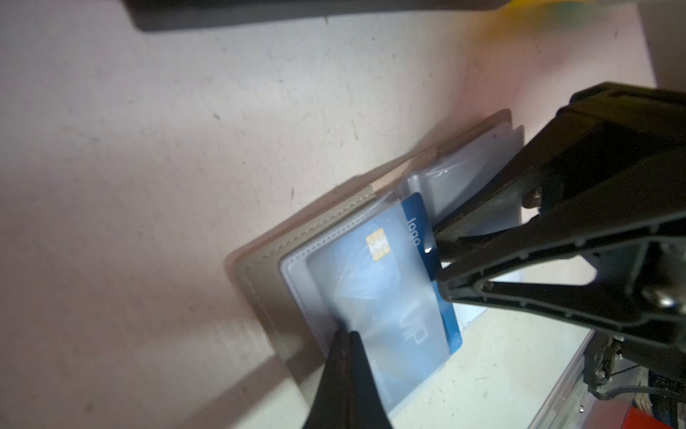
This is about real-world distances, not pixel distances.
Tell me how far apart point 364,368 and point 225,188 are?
67mm

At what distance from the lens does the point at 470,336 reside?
160mm

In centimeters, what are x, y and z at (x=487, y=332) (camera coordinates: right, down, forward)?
(10.3, 8.1, 17.2)

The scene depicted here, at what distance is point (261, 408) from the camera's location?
9.0 cm

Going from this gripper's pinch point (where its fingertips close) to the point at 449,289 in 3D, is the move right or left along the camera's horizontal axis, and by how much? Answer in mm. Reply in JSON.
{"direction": "right", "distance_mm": 50}

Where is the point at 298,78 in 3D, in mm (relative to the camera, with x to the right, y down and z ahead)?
(-15, -40, 77)

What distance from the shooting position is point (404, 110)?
0.10 m

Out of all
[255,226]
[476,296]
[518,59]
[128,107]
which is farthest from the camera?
[518,59]

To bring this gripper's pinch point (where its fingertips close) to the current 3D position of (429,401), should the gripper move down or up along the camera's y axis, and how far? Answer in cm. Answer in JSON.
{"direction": "down", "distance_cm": 5.8}

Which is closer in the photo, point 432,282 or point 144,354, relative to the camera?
point 144,354

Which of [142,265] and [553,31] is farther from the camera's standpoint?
[553,31]

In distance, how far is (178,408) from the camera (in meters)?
0.08

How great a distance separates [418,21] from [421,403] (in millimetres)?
185

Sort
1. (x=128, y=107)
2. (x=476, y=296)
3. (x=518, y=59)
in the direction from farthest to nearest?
(x=518, y=59) > (x=476, y=296) > (x=128, y=107)

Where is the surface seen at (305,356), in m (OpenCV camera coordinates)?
(-0.016, 0.054, 0.096)

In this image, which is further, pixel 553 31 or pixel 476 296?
pixel 553 31

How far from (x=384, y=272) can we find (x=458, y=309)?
65mm

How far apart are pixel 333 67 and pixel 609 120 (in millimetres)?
115

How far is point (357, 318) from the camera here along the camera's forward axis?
0.334 feet

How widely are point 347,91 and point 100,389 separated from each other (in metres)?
0.11

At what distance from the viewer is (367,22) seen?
0.09 metres

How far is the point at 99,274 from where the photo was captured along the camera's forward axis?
0.200ft

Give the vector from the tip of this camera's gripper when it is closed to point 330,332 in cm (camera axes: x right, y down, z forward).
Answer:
(-0.6, -0.4, 0.2)

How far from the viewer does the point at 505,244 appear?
99 millimetres

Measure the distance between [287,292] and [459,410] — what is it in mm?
162

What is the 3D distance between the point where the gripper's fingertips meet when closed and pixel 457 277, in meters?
0.06

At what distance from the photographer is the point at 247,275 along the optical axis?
81 millimetres
